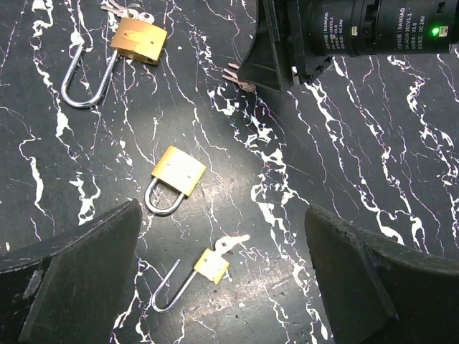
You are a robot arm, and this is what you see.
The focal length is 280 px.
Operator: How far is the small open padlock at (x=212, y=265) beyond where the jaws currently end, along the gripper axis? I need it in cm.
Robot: 3.4 centimeters.
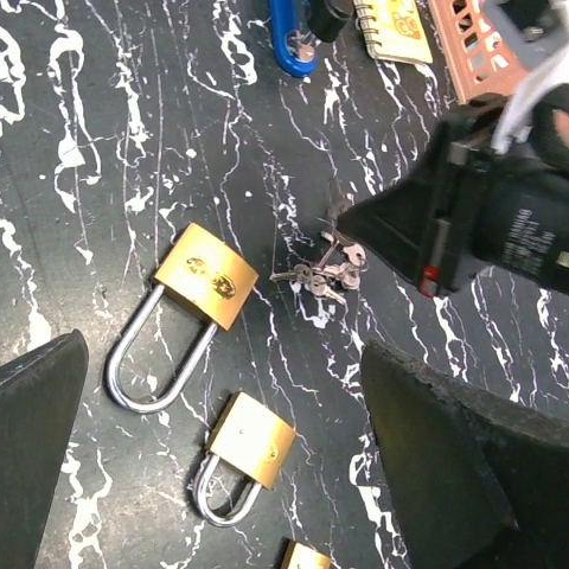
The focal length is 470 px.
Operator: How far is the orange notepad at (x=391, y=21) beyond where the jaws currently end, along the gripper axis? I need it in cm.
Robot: 38.5 centimeters.
